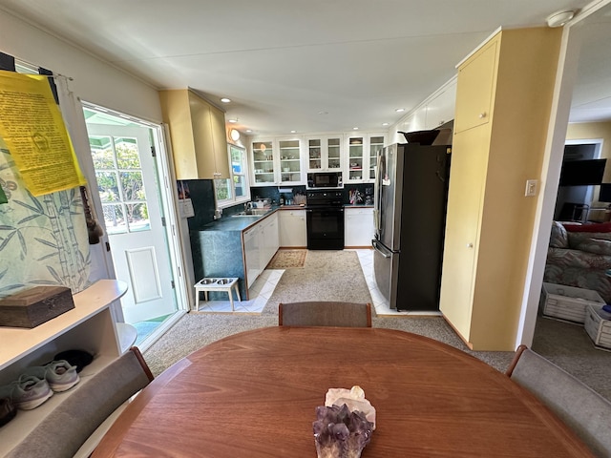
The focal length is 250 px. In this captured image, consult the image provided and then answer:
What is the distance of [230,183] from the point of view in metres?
4.22

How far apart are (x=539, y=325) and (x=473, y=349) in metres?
0.91

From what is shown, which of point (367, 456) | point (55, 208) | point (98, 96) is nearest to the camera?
point (367, 456)

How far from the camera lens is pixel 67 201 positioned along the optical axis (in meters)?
1.43

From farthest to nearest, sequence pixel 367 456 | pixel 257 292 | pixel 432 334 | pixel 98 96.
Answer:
pixel 257 292 > pixel 432 334 > pixel 98 96 > pixel 367 456

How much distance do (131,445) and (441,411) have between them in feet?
2.88

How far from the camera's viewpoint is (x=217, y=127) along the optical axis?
2939 mm

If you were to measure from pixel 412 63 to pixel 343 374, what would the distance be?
2282 mm

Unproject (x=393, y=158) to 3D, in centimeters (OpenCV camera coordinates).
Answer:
(86, -68, 241)

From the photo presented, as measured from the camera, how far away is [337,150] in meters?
4.96

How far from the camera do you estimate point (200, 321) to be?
2611mm

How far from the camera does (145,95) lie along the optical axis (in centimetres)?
224

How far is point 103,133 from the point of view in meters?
2.24

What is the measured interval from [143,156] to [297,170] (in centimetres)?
308

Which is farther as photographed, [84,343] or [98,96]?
[98,96]

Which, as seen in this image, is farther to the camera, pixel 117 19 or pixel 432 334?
pixel 432 334

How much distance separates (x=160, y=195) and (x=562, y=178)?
643cm

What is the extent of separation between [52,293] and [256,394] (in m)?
1.11

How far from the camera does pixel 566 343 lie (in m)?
2.09

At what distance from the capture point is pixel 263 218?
3824 mm

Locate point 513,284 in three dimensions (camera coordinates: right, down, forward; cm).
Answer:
(160, 43, 190)

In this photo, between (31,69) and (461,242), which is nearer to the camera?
(31,69)

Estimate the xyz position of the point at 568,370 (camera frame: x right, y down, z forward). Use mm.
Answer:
(1942, 1047, 1824)
